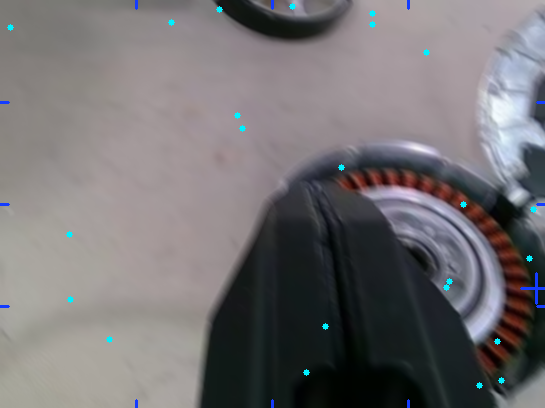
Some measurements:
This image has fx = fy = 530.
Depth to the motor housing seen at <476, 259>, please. Relative to the camera, the motor housing seen at <476, 259> sits at a depth of 0.17 m.
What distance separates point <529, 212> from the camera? Point <529, 212> appears at a camera distance of 0.18 m.
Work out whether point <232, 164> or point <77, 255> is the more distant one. Ranking point <232, 164> and point <77, 255> by depth, the farther comes out as point <232, 164>.
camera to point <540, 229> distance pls The depth of point <540, 229> is 0.18 m.
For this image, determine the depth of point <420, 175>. Measured from the camera, point <420, 175> is 0.20 m away.
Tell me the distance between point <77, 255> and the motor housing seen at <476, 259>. The distance separating point <77, 255> and the motor housing seen at <476, 259> is roughly 0.13 m.
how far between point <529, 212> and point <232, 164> The 3D distance between point <529, 212> and point <232, 164> comes to 0.11 m.
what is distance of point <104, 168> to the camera Relative to the camera, point <104, 168> sits at a depth of 0.21 m.
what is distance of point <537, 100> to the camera Point <537, 100> is at a depth of 0.19 m.
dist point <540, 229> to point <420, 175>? The distance of point <540, 229> from point <420, 175> is about 0.04 m.
